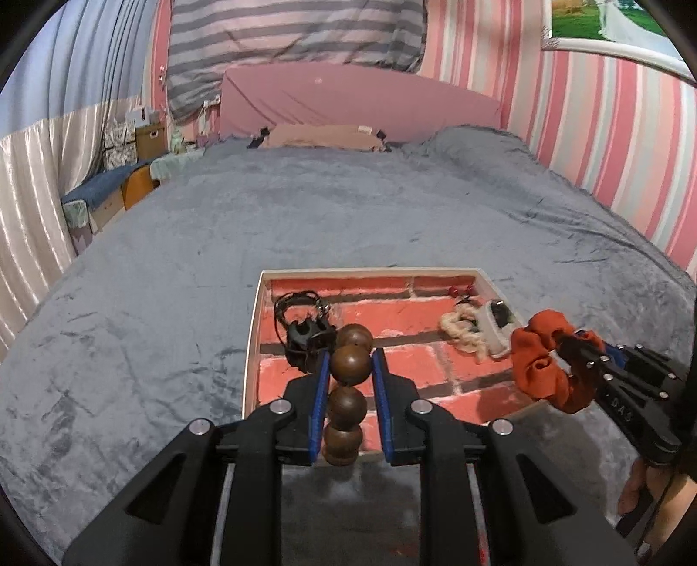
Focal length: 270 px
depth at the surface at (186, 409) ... 20 centimeters.
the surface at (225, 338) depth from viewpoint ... 28 centimeters.
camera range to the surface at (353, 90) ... 138 centimeters.
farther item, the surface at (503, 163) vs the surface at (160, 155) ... The surface at (160, 155).
